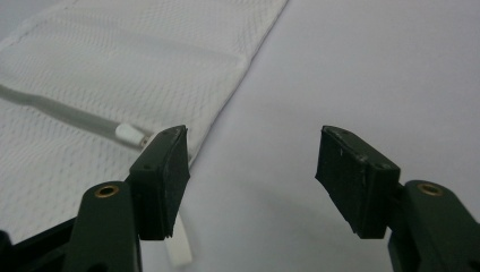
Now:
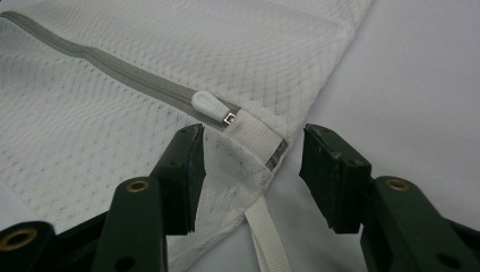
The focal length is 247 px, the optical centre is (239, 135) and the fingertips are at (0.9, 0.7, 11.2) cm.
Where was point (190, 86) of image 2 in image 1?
[117, 120]
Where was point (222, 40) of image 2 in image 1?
[148, 79]
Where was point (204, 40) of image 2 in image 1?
[133, 80]
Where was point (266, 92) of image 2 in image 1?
[175, 118]
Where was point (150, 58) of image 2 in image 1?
[87, 100]
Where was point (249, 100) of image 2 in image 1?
[160, 126]
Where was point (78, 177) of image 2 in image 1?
[30, 206]
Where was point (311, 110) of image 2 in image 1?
[211, 128]
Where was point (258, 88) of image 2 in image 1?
[169, 116]
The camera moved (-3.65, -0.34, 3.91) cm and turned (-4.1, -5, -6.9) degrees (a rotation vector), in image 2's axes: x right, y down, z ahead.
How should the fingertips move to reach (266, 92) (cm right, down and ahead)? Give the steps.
In image 1: (175, 118)
Lens distortion: small
With the camera's turn undone = (175, 118) rotated by (4.1, 5, 6.9) degrees = (201, 94)
Shift in x = 201 - 266 = -65 px
Pixels from centre = 201 - 239 = -38 px
Depth = (focal length · move right - pixels from centre · move ahead) / shift = (247 · (-3.65) - (-38) · 3.91) / (-65) = (-901.55 - (-148.58)) / (-65) = -752.97 / (-65) = 11.6 cm
Right of the camera = (x - centre x) · depth / focal length = (266 - 239) · 11.6 / 247 = 1.3 cm
Down from the camera = (y - centre y) · depth / focal length = (92 - 135) · 11.6 / 247 = -2.0 cm
Offset = (right, down, depth) - fingertips = (1.3, -2.0, 11.6) - (0.9, 0.7, 11.2) = (0.4, -2.7, 0.4) cm
Is that point where the fingertips would close? no
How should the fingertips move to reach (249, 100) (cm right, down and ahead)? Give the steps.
In image 1: (160, 126)
Lens distortion: small
With the camera's turn undone = (160, 126) rotated by (4.1, 5, 6.9) degrees = (185, 101)
Shift in x = 185 - 249 = -64 px
Pixels from centre = 185 - 239 = -54 px
Depth = (focal length · move right - pixels from centre · move ahead) / shift = (247 · (-3.65) - (-54) · 3.91) / (-64) = (-901.55 - (-211.14)) / (-64) = -690.41 / (-64) = 10.8 cm
Right of the camera = (x - centre x) · depth / focal length = (249 - 239) · 10.8 / 247 = 0.4 cm
Down from the camera = (y - centre y) · depth / focal length = (100 - 135) · 10.8 / 247 = -1.5 cm
Offset = (right, down, depth) - fingertips = (0.4, -1.5, 10.8) - (0.9, 0.7, 11.2) = (-0.5, -2.2, -0.4) cm
Is that point where the fingertips would close? no
